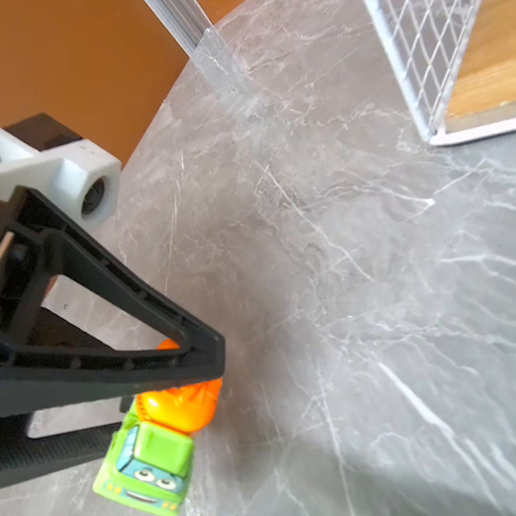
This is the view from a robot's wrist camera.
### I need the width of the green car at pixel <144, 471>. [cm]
2.8 centimetres

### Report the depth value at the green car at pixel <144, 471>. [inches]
4.8 inches

